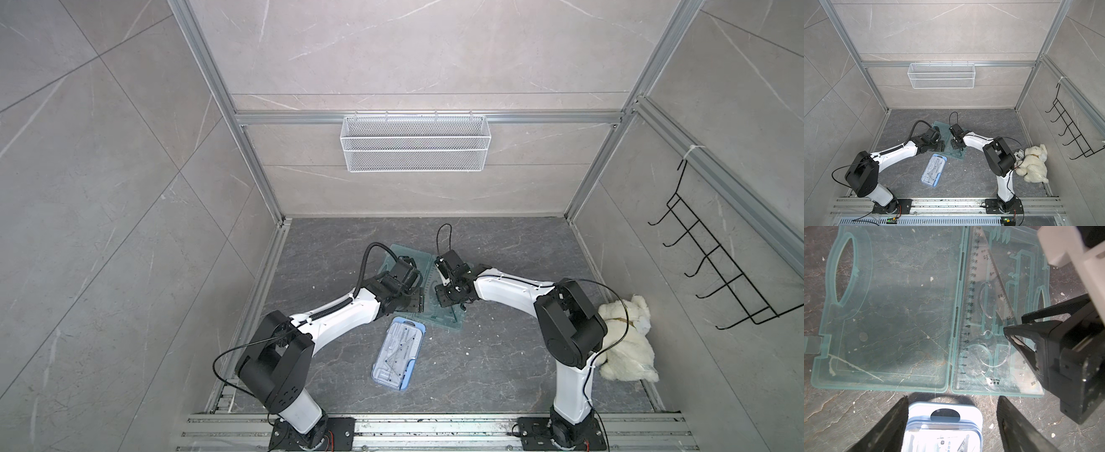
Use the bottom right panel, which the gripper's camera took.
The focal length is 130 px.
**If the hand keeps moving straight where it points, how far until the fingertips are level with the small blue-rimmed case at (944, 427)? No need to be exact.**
About 3 centimeters.

